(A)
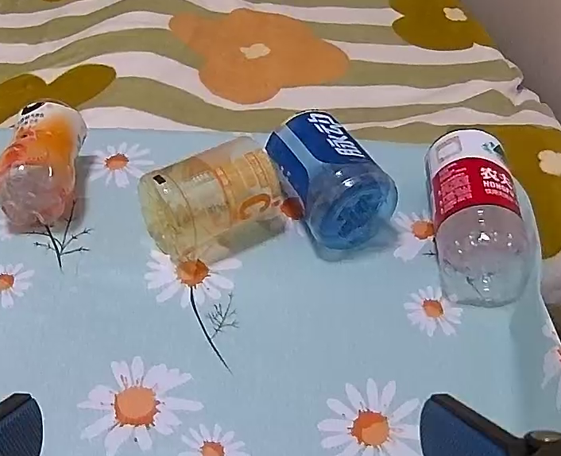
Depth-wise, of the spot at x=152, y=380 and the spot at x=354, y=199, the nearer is the spot at x=152, y=380.
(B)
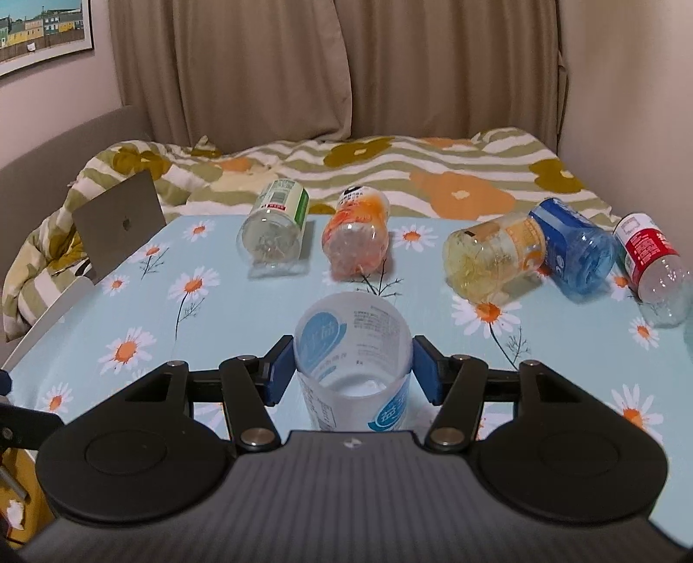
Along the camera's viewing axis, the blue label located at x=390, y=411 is 0.124 meters out.
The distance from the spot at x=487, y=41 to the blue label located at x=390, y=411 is 1.524 meters.
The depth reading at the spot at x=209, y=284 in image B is 0.309 meters.
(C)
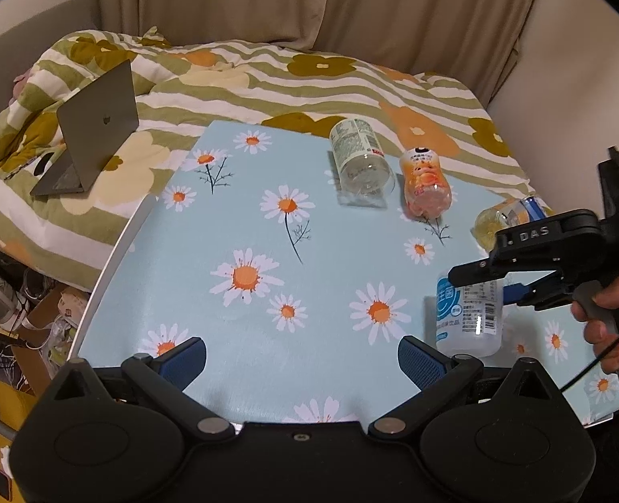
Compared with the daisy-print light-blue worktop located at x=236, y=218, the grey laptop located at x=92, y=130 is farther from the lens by 0.158 meters.
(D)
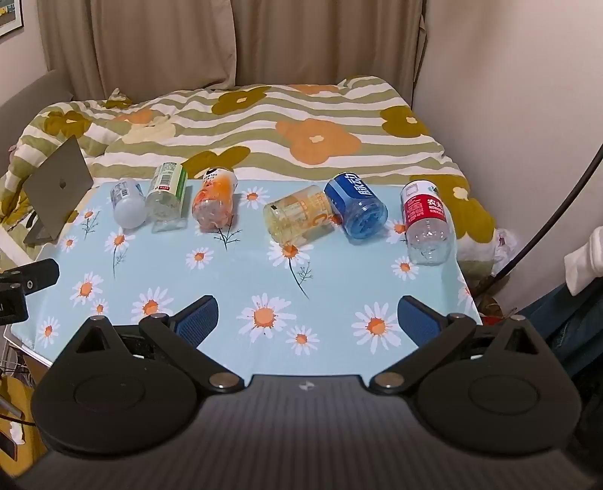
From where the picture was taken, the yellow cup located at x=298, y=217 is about 0.360 meters away.
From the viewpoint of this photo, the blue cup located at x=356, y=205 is 0.366 meters away.
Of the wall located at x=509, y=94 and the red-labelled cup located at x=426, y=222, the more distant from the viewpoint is the wall.
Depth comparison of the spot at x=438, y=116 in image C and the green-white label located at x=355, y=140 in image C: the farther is the spot at x=438, y=116 in image C.
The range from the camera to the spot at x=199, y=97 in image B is 1.356 meters.
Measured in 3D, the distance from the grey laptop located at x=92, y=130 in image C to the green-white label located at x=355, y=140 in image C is 0.542 meters.
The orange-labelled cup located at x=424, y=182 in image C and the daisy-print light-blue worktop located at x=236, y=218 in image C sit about 0.217 meters from each other.
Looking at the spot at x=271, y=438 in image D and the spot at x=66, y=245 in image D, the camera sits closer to the spot at x=271, y=438 in image D.
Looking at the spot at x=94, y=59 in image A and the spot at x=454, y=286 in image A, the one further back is the spot at x=94, y=59 in image A.
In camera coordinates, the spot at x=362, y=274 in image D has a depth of 0.359 meters.
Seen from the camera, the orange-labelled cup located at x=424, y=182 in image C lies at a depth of 0.326 meters.
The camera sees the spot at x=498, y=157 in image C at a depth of 0.857 meters.
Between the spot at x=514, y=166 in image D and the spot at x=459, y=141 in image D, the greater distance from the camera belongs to the spot at x=459, y=141 in image D.
